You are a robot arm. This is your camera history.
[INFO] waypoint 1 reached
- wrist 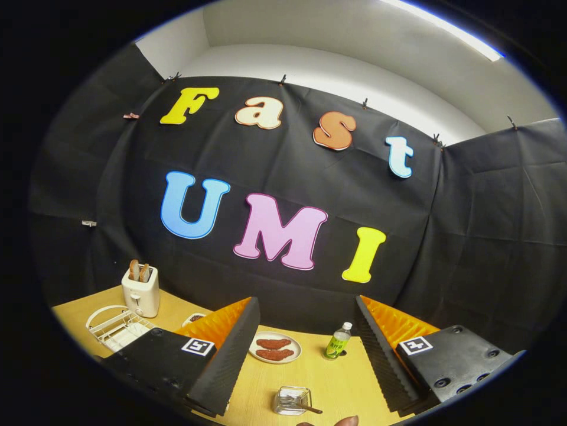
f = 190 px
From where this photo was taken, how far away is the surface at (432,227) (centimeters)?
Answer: 85.3cm
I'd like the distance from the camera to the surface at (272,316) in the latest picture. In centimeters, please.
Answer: 76.9cm
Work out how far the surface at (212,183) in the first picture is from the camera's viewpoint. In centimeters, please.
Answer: 80.7cm
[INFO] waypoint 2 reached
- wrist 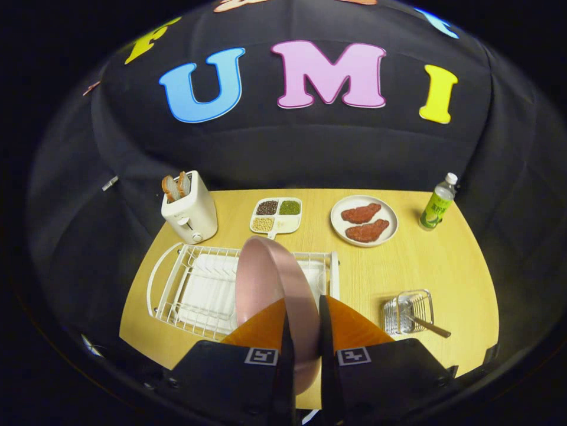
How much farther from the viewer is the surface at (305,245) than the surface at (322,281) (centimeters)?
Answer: 10.1cm
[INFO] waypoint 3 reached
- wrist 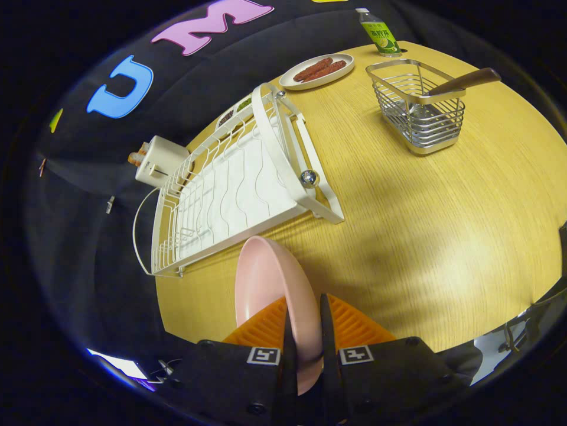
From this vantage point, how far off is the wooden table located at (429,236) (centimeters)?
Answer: 15.1cm
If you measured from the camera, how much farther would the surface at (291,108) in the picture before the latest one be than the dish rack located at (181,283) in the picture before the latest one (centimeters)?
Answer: 8.7cm
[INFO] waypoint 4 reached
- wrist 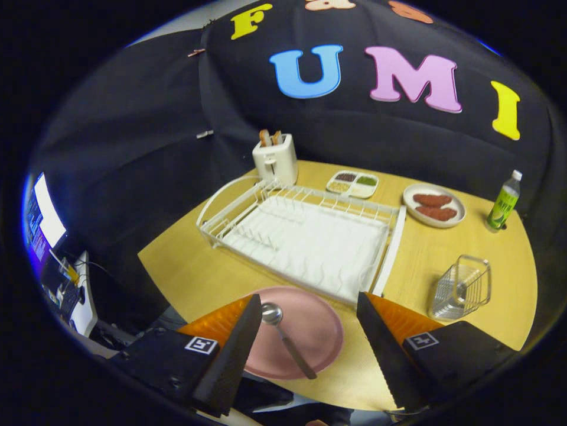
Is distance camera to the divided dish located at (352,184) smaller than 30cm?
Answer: no
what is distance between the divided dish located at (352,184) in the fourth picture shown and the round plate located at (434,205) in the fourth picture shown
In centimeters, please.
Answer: 26.9cm
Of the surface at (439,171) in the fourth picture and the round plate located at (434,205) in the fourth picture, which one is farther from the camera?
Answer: the surface at (439,171) in the fourth picture
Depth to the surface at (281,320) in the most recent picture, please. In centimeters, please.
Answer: 27.9cm
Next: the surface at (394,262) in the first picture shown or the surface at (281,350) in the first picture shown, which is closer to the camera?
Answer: the surface at (281,350) in the first picture shown
